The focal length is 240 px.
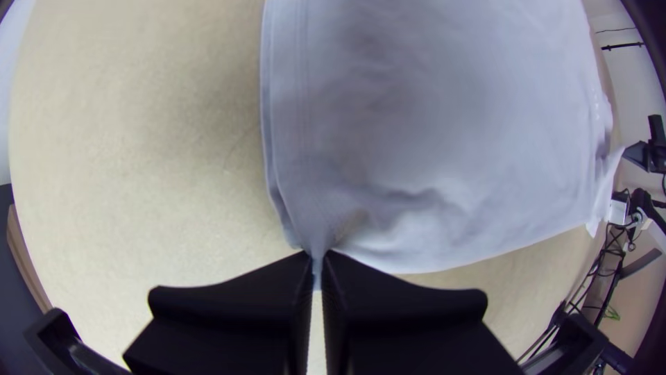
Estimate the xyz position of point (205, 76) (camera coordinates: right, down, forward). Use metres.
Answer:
(-0.055, -0.056, 0.099)

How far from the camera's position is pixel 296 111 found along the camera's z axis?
10.8cm

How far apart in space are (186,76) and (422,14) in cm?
13.9

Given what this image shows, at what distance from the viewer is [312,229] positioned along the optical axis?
11.5 cm

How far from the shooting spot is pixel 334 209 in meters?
0.116

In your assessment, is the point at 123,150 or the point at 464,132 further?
the point at 464,132

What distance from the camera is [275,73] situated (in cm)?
10.4

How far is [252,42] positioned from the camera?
100 mm

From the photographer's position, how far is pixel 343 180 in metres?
0.115

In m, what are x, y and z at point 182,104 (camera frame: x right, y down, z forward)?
(-0.067, -0.042, 0.100)

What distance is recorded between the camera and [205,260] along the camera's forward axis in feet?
0.368

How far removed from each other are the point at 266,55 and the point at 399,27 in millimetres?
75

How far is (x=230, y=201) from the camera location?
11.0 cm

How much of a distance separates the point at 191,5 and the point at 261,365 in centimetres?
15.9

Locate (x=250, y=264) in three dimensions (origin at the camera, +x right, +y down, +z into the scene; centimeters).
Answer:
(-3.4, 3.8, 11.6)

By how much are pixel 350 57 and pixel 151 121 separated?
0.350 ft

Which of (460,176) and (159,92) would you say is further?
(460,176)

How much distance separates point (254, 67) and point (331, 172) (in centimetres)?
6.4

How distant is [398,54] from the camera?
0.109 meters
